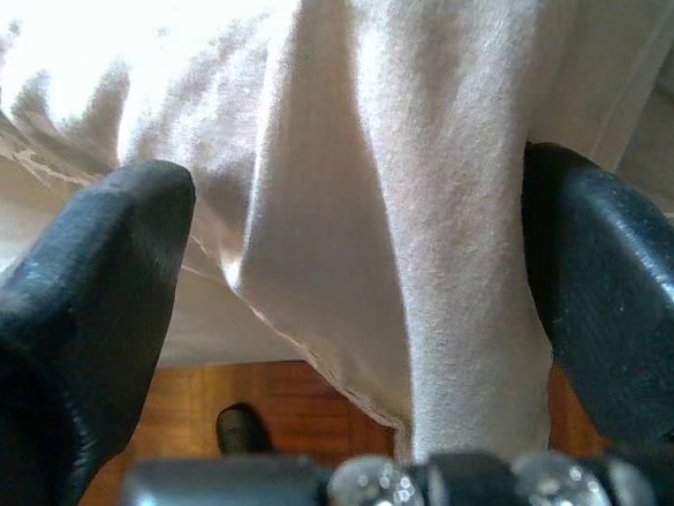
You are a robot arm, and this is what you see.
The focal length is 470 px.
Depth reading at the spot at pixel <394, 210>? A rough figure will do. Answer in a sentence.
The spot at pixel <394, 210> is at a depth of 73 millimetres.
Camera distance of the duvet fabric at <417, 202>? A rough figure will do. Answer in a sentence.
Measured from the camera, the duvet fabric at <417, 202> is 70 millimetres away.
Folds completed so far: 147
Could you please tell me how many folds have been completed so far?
So far, 147 folds have been completed.
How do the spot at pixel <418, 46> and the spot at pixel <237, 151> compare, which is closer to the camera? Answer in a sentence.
Comparing how far the spot at pixel <418, 46> and the spot at pixel <237, 151> are from the camera, the nearer is the spot at pixel <418, 46>.
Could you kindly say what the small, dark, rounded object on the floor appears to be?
It appears to be the toe of a dark shoe.
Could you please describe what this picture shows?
A close-up view from a gripper shows its two dark fingers around a fold of pale cloth, with a reddish-brown wooden floor and the tip of a dark shoe below.
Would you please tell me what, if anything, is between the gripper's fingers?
A fold of pale, off-white fabric is between the gripper's fingers.
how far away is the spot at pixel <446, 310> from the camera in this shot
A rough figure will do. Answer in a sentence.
In camera coordinates, the spot at pixel <446, 310> has a depth of 76 millimetres.
